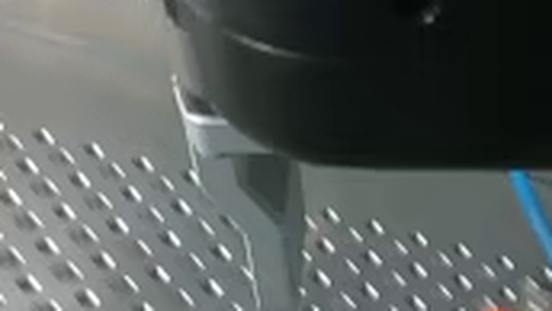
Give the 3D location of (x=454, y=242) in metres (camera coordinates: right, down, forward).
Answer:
(0.078, 0.038, 0.421)

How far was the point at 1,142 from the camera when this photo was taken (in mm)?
407

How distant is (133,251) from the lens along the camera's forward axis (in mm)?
377

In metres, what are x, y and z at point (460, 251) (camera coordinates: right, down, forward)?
(0.080, 0.042, 0.420)

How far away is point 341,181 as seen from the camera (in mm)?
436

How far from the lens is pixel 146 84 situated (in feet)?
1.506

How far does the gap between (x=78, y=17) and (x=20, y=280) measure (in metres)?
0.175

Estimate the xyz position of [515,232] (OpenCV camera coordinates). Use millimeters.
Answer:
(109, 35, 435)

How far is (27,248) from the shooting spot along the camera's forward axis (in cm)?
36.5

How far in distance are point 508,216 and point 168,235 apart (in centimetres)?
16.0

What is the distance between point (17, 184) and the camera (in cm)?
39.0

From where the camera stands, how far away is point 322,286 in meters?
0.380

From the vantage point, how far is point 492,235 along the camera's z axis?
429mm

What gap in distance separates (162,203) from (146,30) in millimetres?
127

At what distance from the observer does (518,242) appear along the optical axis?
431mm
